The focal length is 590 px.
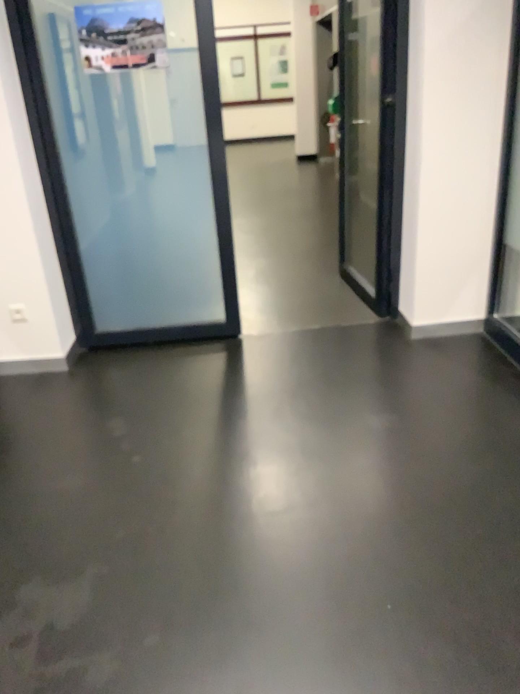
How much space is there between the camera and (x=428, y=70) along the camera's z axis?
2.74 metres

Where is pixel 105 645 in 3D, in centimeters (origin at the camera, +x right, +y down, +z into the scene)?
(-42, 83, 159)

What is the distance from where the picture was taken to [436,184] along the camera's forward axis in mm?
2895

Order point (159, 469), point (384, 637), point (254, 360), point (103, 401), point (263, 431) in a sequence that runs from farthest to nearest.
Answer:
point (254, 360) → point (103, 401) → point (263, 431) → point (159, 469) → point (384, 637)

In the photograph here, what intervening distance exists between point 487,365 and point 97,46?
2.44 m

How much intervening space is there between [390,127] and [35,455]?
2.38 m

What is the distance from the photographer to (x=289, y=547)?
187 centimetres

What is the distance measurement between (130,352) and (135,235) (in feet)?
2.14

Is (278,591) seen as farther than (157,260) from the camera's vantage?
No

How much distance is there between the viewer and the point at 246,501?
6.84 ft

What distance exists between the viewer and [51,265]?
304cm

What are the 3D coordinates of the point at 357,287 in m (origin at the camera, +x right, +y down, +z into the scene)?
(0.69, -0.36, 4.07)

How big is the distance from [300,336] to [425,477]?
1389mm

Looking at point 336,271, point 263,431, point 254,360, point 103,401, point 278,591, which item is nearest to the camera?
point 278,591

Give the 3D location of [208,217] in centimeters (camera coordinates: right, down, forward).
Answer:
(-27, -67, 319)

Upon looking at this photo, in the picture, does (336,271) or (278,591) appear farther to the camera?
(336,271)

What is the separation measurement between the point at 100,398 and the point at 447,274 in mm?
1893

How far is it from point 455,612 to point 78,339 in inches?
95.4

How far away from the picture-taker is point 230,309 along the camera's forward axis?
3352 millimetres

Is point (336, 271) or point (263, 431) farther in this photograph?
point (336, 271)

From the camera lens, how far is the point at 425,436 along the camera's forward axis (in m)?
2.37

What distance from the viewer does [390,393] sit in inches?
106

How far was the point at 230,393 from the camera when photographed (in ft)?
9.22
